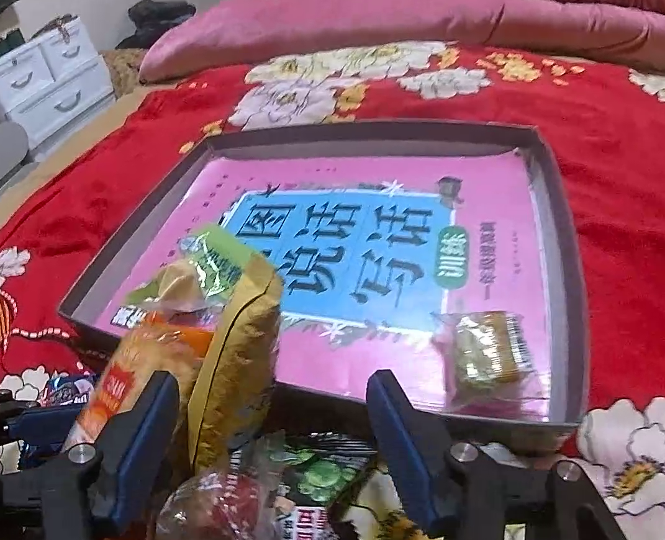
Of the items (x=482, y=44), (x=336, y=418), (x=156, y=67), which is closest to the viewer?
(x=336, y=418)

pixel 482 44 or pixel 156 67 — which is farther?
pixel 156 67

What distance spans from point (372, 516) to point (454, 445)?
81 millimetres

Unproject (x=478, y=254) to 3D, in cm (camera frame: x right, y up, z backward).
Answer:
(8.9, 0.9, -21.9)

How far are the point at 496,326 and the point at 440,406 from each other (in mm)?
43

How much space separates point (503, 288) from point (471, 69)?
1.069ft

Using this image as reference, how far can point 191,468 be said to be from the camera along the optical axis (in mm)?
122

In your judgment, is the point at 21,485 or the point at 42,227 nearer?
the point at 21,485

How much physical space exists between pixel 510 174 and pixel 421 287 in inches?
4.91

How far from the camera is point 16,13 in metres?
1.038

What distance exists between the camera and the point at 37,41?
0.986 metres

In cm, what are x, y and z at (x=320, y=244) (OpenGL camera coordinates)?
(-0.8, 1.7, -25.0)

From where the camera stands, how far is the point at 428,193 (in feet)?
0.875

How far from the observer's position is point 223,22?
0.638 m

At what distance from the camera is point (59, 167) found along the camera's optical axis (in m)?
0.555

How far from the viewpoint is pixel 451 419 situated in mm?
130

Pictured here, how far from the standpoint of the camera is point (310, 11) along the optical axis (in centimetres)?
58.2
